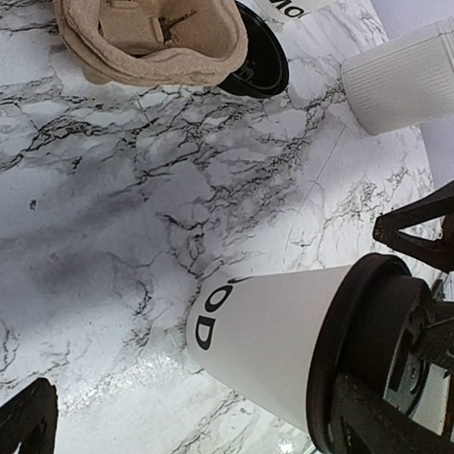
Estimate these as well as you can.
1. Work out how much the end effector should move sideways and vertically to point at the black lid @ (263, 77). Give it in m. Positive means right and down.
(0.057, -0.100)
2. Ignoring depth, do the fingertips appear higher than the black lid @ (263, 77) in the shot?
no
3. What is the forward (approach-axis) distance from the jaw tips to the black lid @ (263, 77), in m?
0.199
